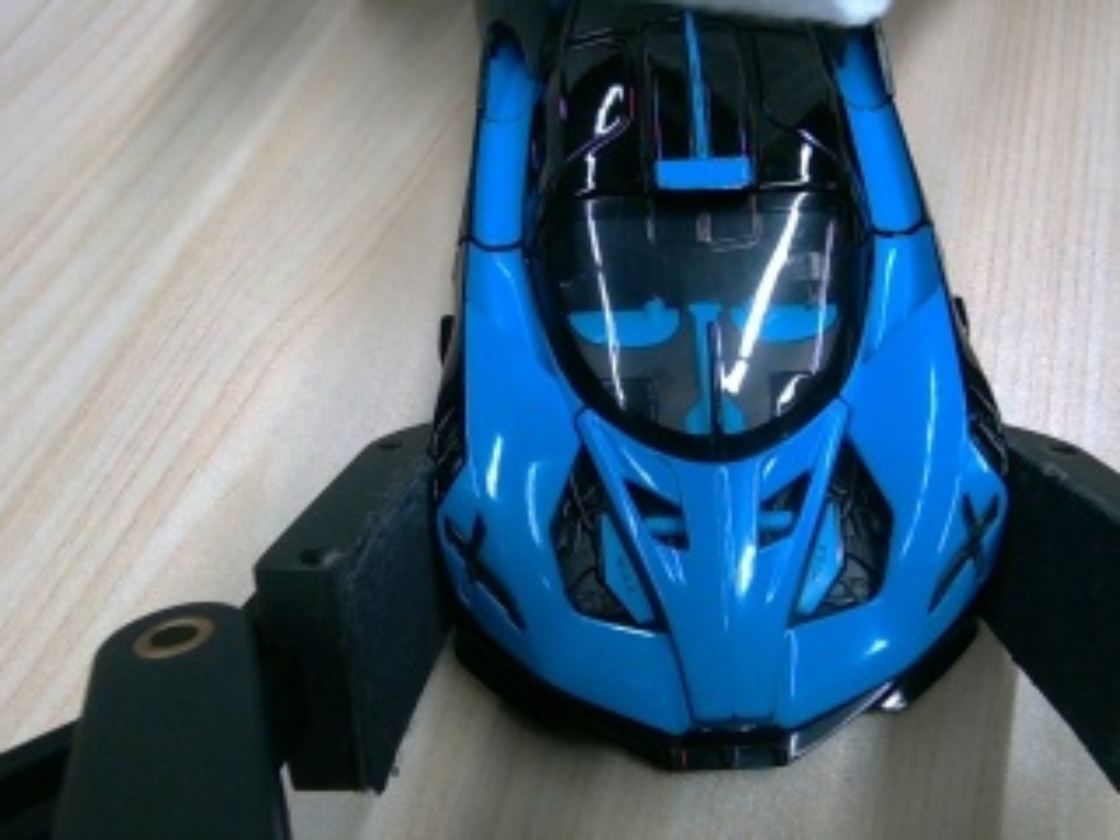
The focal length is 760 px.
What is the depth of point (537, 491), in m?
0.08
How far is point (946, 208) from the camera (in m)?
0.14
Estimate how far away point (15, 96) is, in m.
0.15
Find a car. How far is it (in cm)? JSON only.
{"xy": [722, 498], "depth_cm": 7.6}
